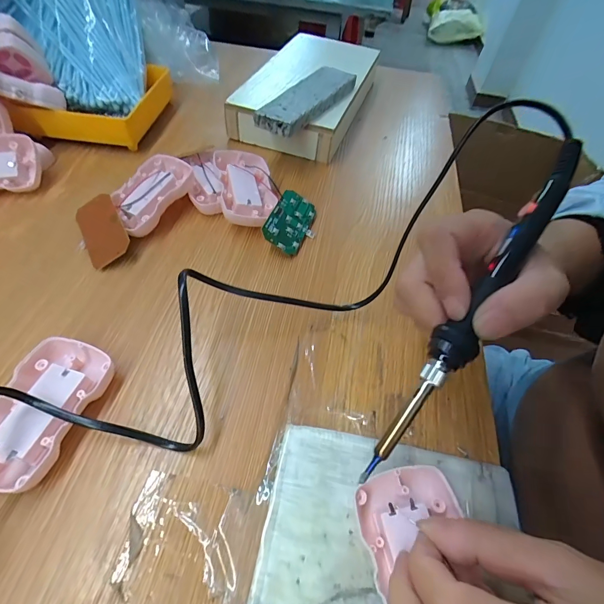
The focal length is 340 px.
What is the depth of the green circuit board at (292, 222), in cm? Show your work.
Endpoints: (305, 199), (275, 246)
Real size ≈ 5.3 cm
Apparent size = sqrt((305 - 275)^2 + (246 - 199)^2) = 56 px
Distance = focal length * real size / apparent size = 340 * 5.3 / 56 = 32.2 cm
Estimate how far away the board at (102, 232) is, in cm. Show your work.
Endpoints: (88, 201), (114, 261)
Real size ≈ 5.7 cm
Apparent size = sqrt((114 - 88)^2 + (261 - 201)^2) = 65 px
Distance = focal length * real size / apparent size = 340 * 5.7 / 65 = 29.8 cm
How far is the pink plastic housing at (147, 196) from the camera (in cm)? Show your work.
Endpoints: (189, 165), (125, 230)
Real size ≈ 8.8 cm
Apparent size = sqrt((189 - 125)^2 + (230 - 165)^2) = 91 px
Distance = focal length * real size / apparent size = 340 * 8.8 / 91 = 32.9 cm
